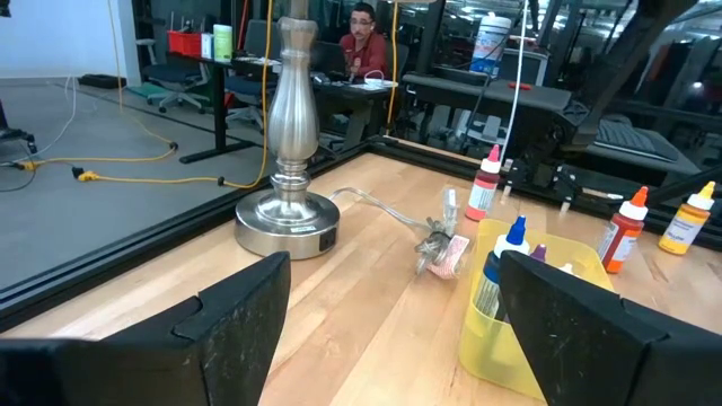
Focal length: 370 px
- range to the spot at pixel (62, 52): 3.223m
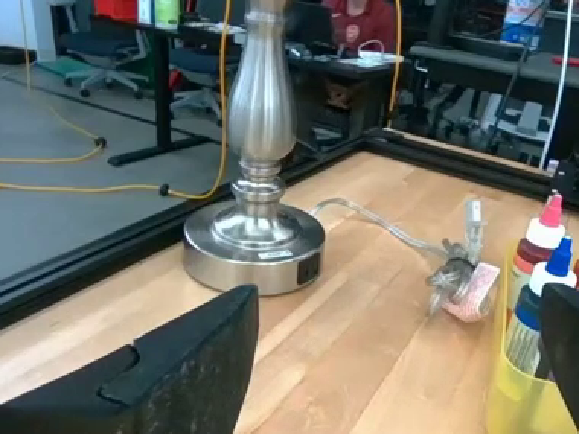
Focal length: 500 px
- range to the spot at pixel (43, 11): 3.810m
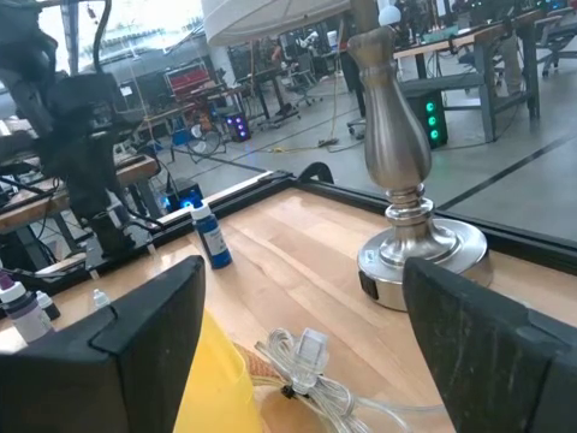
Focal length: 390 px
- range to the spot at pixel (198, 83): 4.215m
